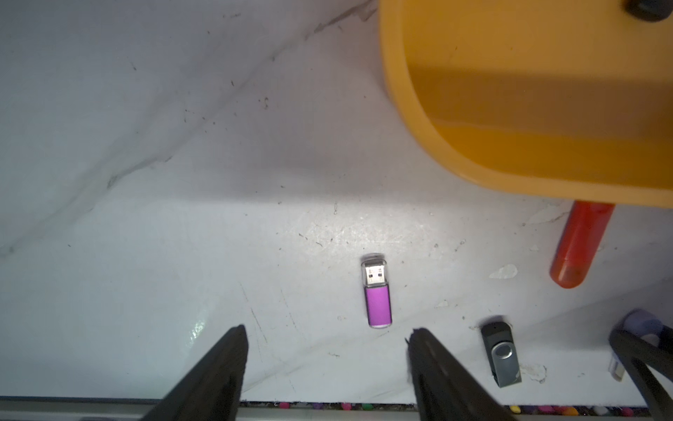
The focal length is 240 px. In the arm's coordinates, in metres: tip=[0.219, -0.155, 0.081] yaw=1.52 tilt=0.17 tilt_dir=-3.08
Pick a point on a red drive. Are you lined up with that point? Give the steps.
Red drive: at (579, 244)
Spot straight below the gripper: (333, 255)
Gap right in the picture ≈ 0.150 m
Gap up in the picture ≈ 0.014 m
Picture right, in the arm's axes = (cos(yaw), sin(yaw)) = (cos(1.52), sin(1.52)) = (0.051, 0.999)
Picture up, in the arm's axes = (-sin(yaw), cos(yaw)) = (-0.999, 0.051)
Move = gap right * picture right + gap up * picture up = 0.150 * (0.051, 0.999) + 0.014 * (-0.999, 0.051) = (-0.006, 0.151) m
Goal = tip + move = (0.219, -0.155) + (-0.006, 0.151) = (0.213, -0.004) m
Distance to move = sqrt((-0.006)^2 + 0.151^2) = 0.151 m
Lined up (within 0.02 m)? 0.151 >= 0.02, so no
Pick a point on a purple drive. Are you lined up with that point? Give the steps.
Purple drive: at (377, 298)
Spot straight below the gripper: (333, 255)
Gap right in the picture ≈ 0.030 m
Gap up in the picture ≈ -0.026 m
Picture right, in the arm's axes = (cos(yaw), sin(yaw)) = (cos(1.52), sin(1.52)) = (0.051, 0.999)
Picture up, in the arm's axes = (-sin(yaw), cos(yaw)) = (-0.999, 0.051)
Move = gap right * picture right + gap up * picture up = 0.030 * (0.051, 0.999) + (-0.026) * (-0.999, 0.051) = (0.028, 0.029) m
Goal = tip + move = (0.219, -0.155) + (0.028, 0.029) = (0.247, -0.126) m
Distance to move = sqrt(0.028^2 + 0.029^2) = 0.040 m
Lined up (within 0.02 m)? 0.040 >= 0.02, so no
